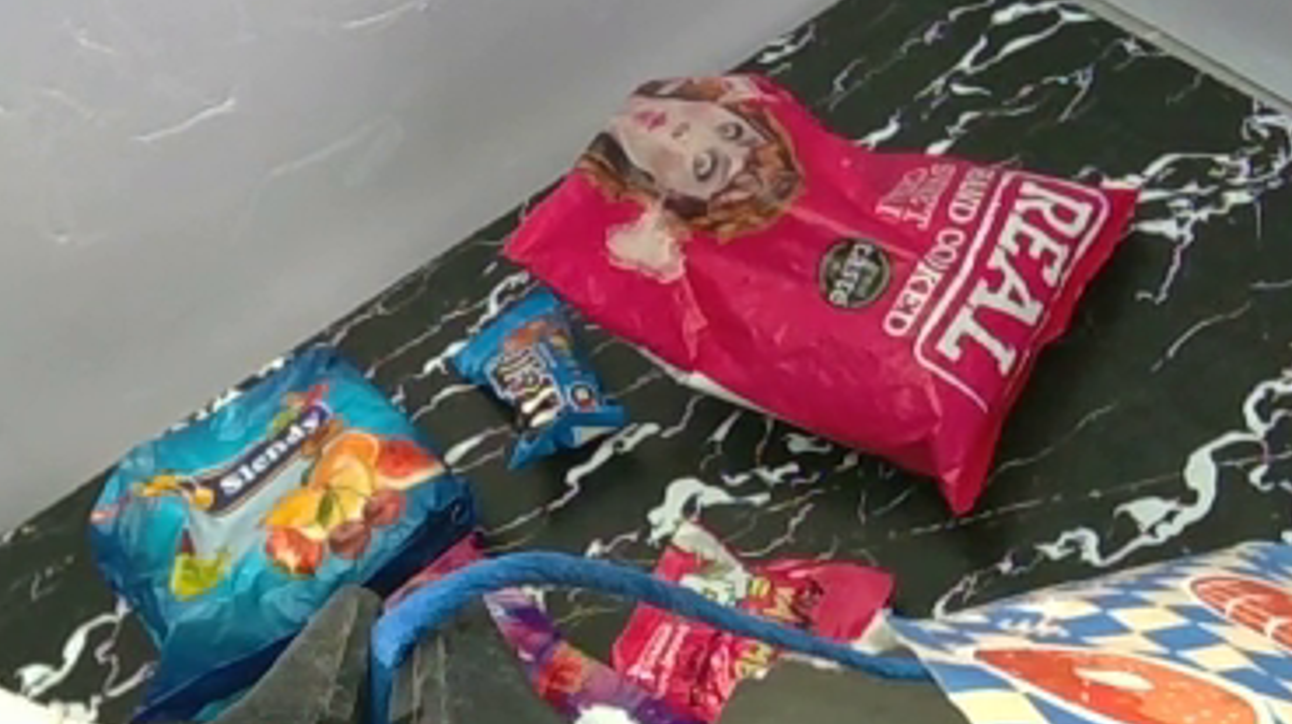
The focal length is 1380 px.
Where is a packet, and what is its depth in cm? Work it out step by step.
Location: (295, 494)
Edges: (133, 604), (408, 423)
Apparent size = √((408 − 133)² + (604 − 423)²) = 329 px
Physical size ≈ 16.0 cm
Depth = focal length × physical size / apparent size = 1380 × 16.0 / 329 = 67.1 cm
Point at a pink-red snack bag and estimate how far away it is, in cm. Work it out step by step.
Location: (870, 299)
Edges: (607, 128), (1037, 348)
Apparent size = √((1037 − 607)² + (348 − 128)²) = 483 px
Physical size ≈ 21.4 cm
Depth = focal length × physical size / apparent size = 1380 × 21.4 / 483 = 61.1 cm
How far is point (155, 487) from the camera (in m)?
0.690
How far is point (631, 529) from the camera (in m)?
0.646
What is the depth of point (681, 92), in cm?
65.1
